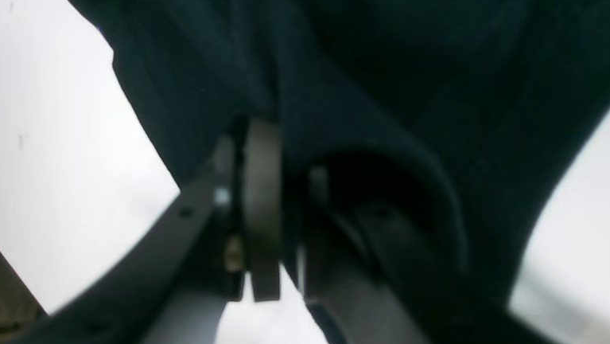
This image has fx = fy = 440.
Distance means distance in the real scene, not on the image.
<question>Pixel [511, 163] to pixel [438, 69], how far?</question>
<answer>Best guess: 3.6 centimeters.</answer>
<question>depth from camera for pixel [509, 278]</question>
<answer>I'd say 13.2 centimeters.</answer>
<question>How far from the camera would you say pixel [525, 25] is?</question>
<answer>12.7 centimeters.</answer>
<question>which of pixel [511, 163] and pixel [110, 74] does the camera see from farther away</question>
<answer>Pixel [110, 74] is farther.</answer>
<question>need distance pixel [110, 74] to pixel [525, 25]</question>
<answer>It comes to 24.6 centimeters.</answer>
